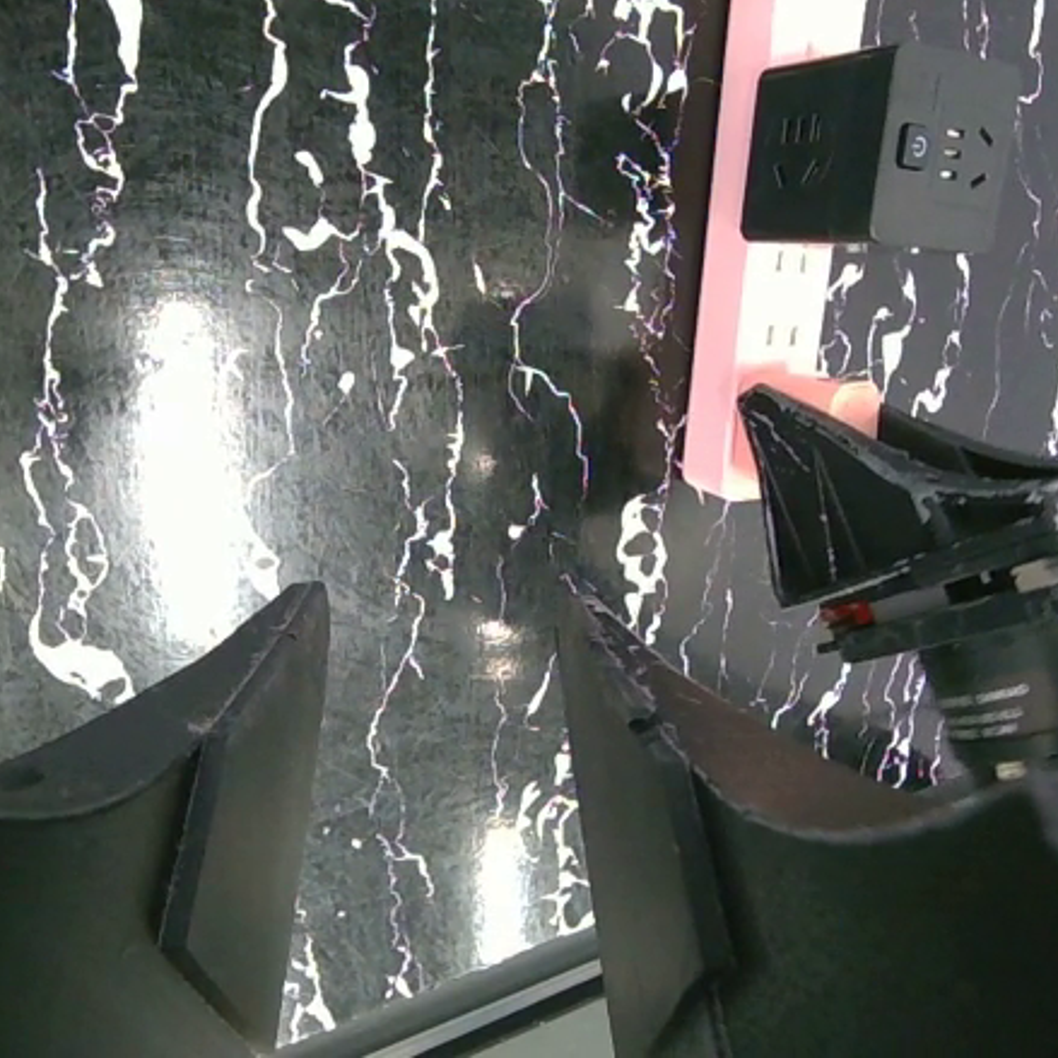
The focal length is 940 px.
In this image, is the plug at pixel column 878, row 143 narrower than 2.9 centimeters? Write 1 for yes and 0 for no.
0

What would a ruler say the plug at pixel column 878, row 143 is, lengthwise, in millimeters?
81 millimeters.

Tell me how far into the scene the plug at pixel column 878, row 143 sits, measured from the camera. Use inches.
11.1 inches.

